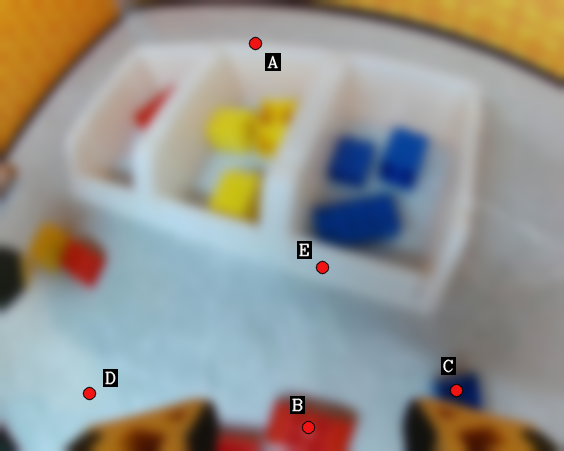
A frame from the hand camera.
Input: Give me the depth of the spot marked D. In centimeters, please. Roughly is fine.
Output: 26
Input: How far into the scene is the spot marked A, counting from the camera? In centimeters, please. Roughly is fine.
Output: 29
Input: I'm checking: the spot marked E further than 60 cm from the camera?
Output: no
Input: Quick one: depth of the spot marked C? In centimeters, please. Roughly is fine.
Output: 19
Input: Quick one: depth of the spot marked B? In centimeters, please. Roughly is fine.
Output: 21
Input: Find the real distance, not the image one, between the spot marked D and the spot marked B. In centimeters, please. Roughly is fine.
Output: 21
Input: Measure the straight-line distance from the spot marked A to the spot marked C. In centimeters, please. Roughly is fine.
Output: 33
